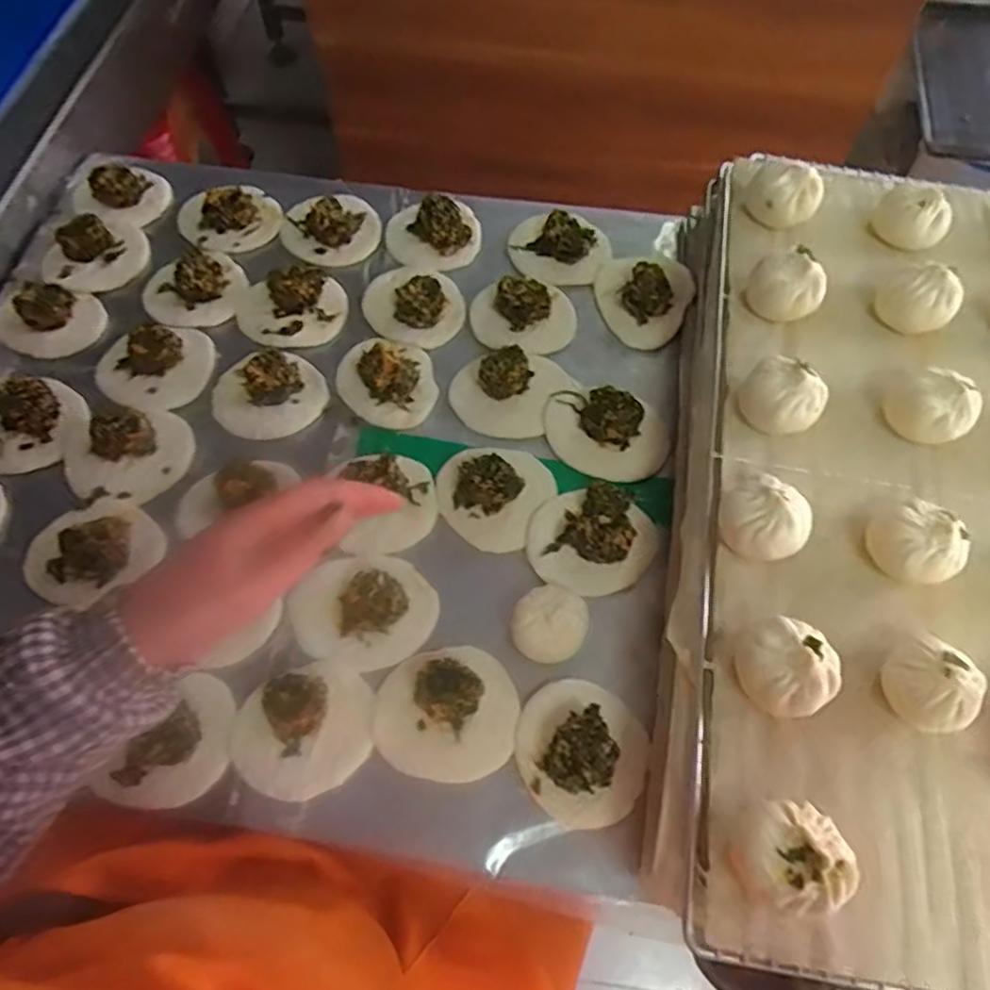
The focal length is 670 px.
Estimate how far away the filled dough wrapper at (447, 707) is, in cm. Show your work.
Edges: (374, 715), (519, 715)
Real span: about 9.9 cm
Span in pixels = 519 - 374 = 145 px
Depth = focal length * real span / span in pixels = 670 * 9.9 / 145 = 45.7 cm
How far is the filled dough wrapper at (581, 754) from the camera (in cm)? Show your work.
Edges: (581, 679), (581, 830)
Real span: about 10.1 cm
Span in pixels = 830 - 679 = 151 px
Depth = focal length * real span / span in pixels = 670 * 10.1 / 151 = 44.8 cm
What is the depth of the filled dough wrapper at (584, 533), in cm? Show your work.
Edges: (526, 539), (660, 539)
Real span: about 10.3 cm
Span in pixels = 660 - 526 = 134 px
Depth = focal length * real span / span in pixels = 670 * 10.3 / 134 = 51.5 cm
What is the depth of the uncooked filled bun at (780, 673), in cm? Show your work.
Edges: (732, 667), (841, 667)
Real span: about 6.2 cm
Span in pixels = 841 - 732 = 109 px
Depth = focal length * real span / span in pixels = 670 * 6.2 / 109 = 38.1 cm
